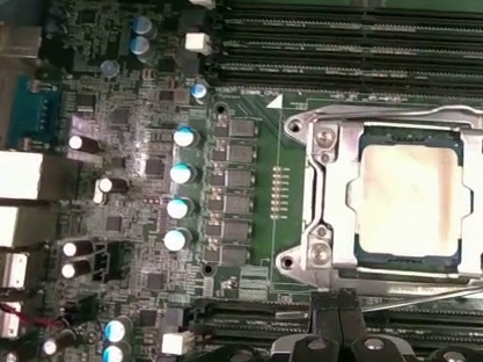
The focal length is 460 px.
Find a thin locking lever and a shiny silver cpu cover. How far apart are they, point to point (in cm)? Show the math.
Thin locking lever: pixel (448, 295), depth ≈ 18.1 cm
Shiny silver cpu cover: pixel (327, 201), depth ≈ 18.4 cm
Gap in the image plane ≈ 6.1 cm
Depth gap = 18.4 - 18.1 = 0.3 cm
Straight-line distance = √(gap in the image plane² + depth gap²) = √(6.1² + 0.3²) = 6.1 cm
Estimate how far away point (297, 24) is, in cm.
19.9
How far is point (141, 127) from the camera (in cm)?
19.4
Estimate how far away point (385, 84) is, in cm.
19.3
